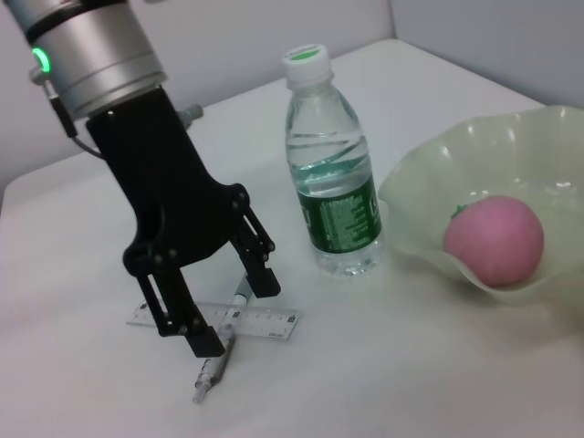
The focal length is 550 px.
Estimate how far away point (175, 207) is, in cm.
30.0
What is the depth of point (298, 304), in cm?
43.3
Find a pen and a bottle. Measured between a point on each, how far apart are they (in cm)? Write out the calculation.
Pen: at (215, 366), depth ≈ 39.0 cm
Bottle: at (334, 182), depth ≈ 39.1 cm
Difference in the image plane ≈ 15.5 cm
Depth difference = 39.1 - 39.0 = 0.1 cm
Total distance = √(difference in the image plane² + depth difference²) = √(15.5² + 0.1²) = 15.5 cm
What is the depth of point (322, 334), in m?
0.403
